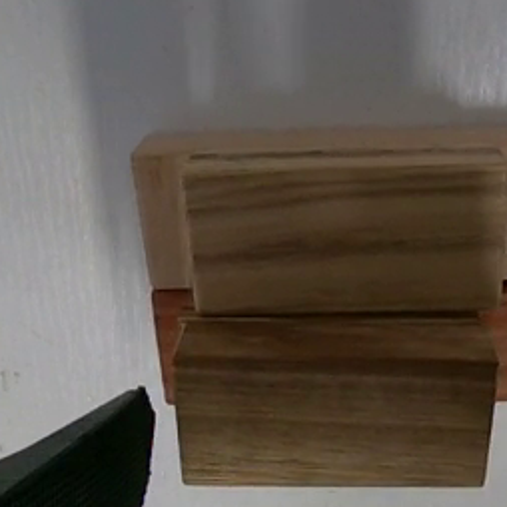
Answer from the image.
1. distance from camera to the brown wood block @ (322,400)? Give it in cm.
14.4 cm
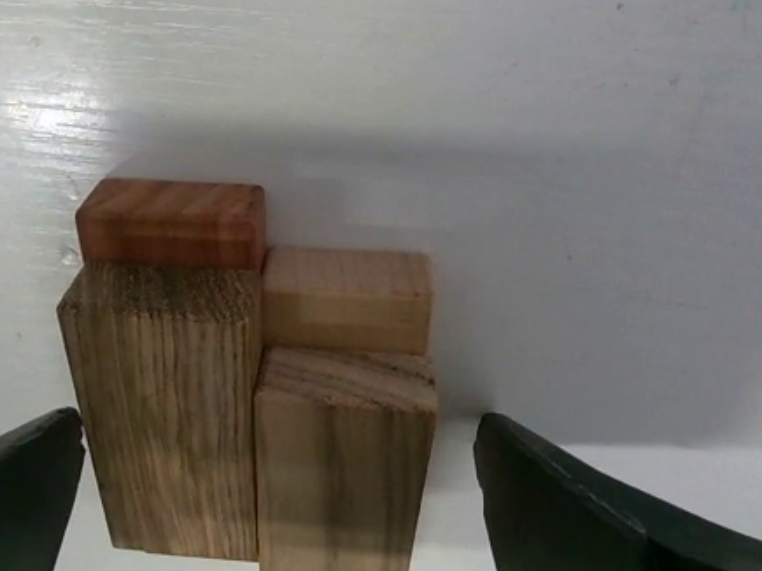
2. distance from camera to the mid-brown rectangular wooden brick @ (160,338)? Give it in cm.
10.8 cm
